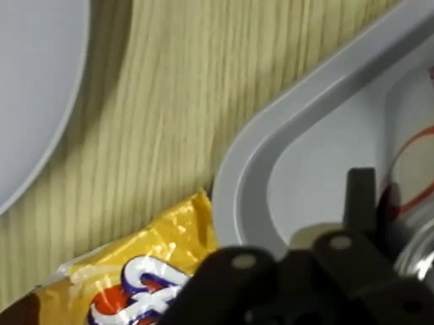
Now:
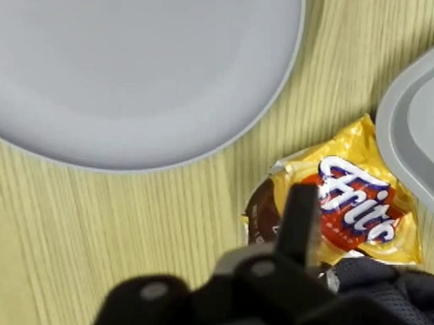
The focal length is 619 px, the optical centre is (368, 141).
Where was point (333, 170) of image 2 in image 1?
[145, 279]
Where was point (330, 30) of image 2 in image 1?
[143, 55]
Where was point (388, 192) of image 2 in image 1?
hidden
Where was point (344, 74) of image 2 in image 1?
[167, 126]
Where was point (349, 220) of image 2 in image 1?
out of view
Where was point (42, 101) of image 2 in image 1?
out of view
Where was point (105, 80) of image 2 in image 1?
out of view
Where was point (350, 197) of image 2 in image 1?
hidden
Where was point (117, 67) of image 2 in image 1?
out of view
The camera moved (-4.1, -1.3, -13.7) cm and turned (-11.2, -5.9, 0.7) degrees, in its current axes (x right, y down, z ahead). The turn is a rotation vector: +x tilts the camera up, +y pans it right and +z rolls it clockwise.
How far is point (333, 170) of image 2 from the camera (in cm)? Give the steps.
Match in image 1: (145, 279)
Lens distortion: small
Without the rotation = (145, 279) rotated by (11.2, 5.9, -0.7) degrees = (220, 156)
Parallax in x = 220 - 333 = -113 px
Pixels from centre = 220 - 368 = -148 px
Depth = (focal length * move right - pixels from centre * move ahead) / parallax = (619 * (-4.1) - (-148) * (-13.7)) / (-113) = (-2537.9 - 2027.6) / (-113) = -4565.5 / (-113) = 40.4 cm
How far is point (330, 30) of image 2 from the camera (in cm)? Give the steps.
Match in image 1: (143, 55)
Lens distortion: small
Without the rotation = (143, 55) rotated by (11.2, 5.9, -0.7) degrees = (203, -66)
Parallax in x = 203 - 330 = -127 px
Pixels from centre = 203 - 368 = -165 px
Depth = (focal length * move right - pixels from centre * move ahead) / parallax = (619 * (-4.1) - (-165) * (-13.7)) / (-127) = (-2537.9 - 2260.5) / (-127) = -4798.4 / (-127) = 37.8 cm
